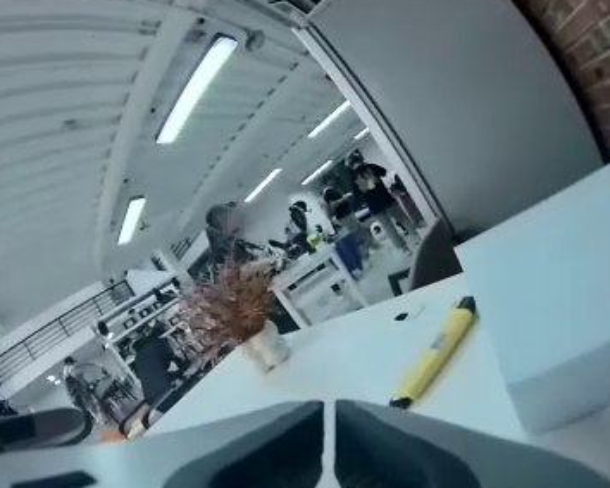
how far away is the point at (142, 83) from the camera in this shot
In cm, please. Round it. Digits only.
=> 193
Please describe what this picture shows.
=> A gripper is positioned over a white table holding a yellow tool with black ends, a pale box and a vase of dried plants, with several people and more furniture in a large, white-ceilinged room behind.
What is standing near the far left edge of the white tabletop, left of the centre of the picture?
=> A pale vase of dried reddish-brown plants
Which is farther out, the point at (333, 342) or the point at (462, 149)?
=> point at (462, 149)
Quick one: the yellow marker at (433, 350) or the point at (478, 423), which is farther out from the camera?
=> yellow marker at (433, 350)
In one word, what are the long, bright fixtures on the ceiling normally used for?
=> Lighting
